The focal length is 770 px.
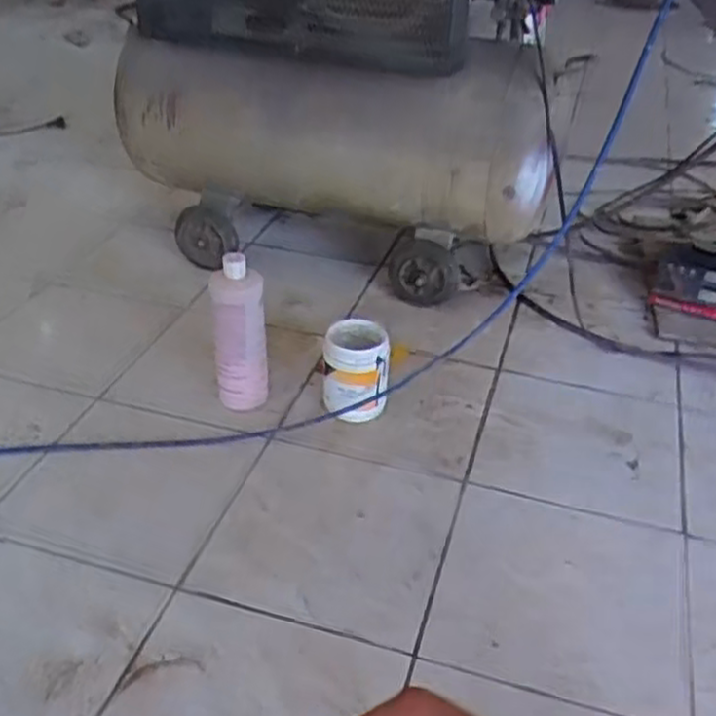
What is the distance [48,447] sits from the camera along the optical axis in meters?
1.23

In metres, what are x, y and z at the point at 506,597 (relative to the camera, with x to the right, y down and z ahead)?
(0.188, 0.303, 0.970)

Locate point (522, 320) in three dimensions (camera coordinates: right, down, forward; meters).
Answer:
(0.343, -0.079, 1.611)

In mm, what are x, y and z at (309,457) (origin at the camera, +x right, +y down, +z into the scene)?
(-77, 156, 1210)

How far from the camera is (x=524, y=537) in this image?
3.502ft

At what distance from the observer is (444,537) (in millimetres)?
1053

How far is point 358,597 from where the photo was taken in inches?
38.37

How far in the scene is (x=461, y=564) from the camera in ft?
3.30

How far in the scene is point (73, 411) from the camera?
1.31 meters

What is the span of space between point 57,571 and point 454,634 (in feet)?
1.71

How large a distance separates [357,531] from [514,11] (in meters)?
1.42

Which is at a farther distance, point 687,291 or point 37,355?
point 687,291

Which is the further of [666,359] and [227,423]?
[666,359]

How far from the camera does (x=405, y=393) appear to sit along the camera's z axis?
1.31 m

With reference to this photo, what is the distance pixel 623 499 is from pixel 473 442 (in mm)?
255

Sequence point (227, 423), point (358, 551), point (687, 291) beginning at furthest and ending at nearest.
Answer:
point (687, 291) > point (227, 423) > point (358, 551)

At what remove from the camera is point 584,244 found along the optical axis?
6.568 feet

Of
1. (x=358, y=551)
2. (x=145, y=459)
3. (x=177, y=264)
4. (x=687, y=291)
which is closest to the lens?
(x=358, y=551)

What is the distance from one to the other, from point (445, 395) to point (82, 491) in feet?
2.04

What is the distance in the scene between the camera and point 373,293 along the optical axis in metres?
1.79

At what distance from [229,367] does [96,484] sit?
0.951 feet

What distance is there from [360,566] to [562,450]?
417 millimetres

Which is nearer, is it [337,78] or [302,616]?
[302,616]
